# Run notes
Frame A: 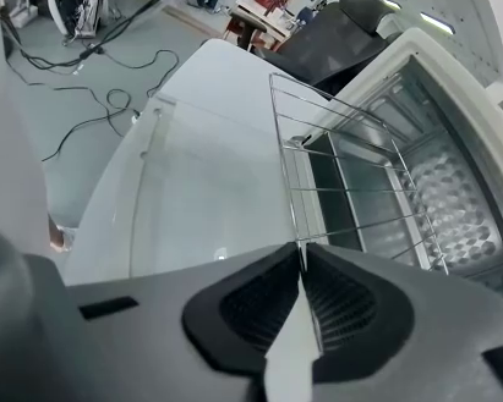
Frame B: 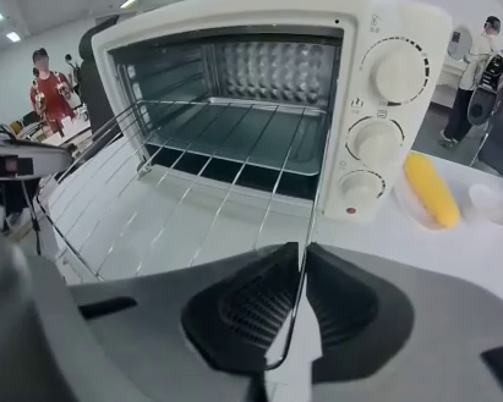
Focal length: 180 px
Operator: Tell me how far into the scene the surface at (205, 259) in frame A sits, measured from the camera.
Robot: It's 19.4 cm away.
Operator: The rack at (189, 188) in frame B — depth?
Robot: That's 30.6 cm.
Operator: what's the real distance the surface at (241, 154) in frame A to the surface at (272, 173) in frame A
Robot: Close to 5.1 cm.
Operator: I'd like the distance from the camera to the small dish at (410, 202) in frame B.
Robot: Somewhere near 24.5 cm.
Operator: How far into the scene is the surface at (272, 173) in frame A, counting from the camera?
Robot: 25.8 cm from the camera.
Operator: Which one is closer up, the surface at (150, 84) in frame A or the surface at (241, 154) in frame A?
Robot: The surface at (241, 154) in frame A is nearer.
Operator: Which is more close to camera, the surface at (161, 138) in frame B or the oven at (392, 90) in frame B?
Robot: the oven at (392, 90) in frame B
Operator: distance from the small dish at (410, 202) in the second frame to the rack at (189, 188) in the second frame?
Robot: My estimate is 37.5 cm.
